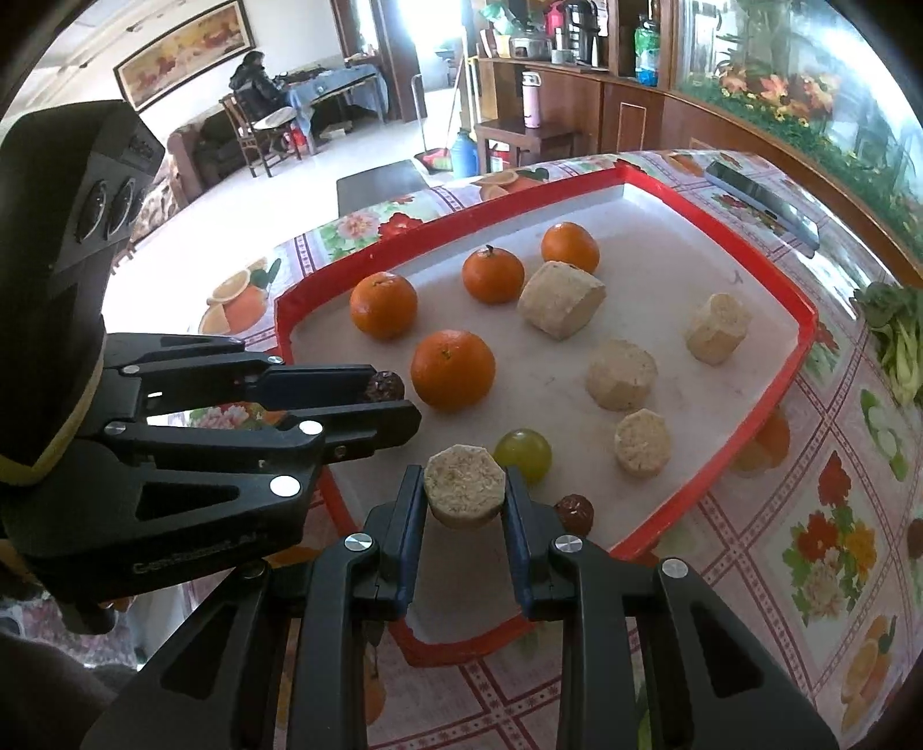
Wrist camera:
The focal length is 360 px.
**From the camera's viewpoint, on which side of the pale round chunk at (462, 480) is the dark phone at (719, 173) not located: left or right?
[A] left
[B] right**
A

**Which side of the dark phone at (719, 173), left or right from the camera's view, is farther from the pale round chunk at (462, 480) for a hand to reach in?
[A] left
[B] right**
B

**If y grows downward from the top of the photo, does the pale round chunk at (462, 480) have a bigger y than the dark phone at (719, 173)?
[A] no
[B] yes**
B

